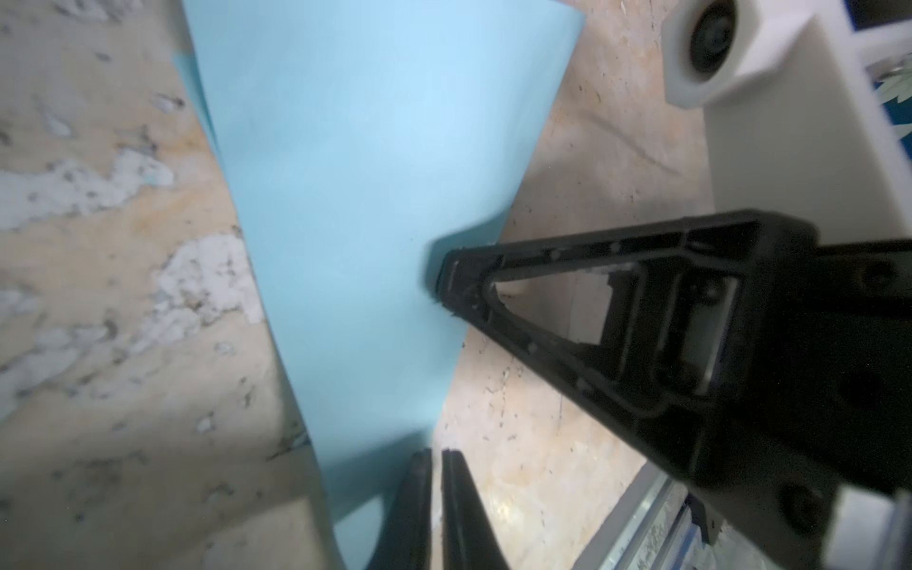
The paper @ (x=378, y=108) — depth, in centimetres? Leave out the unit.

8.3

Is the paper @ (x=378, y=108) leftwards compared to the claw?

Yes.

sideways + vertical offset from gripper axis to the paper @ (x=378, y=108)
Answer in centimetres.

left by 1.7, up by 9.0

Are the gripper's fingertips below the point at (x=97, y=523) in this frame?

No.

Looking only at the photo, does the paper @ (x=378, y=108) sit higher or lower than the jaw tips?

Higher.

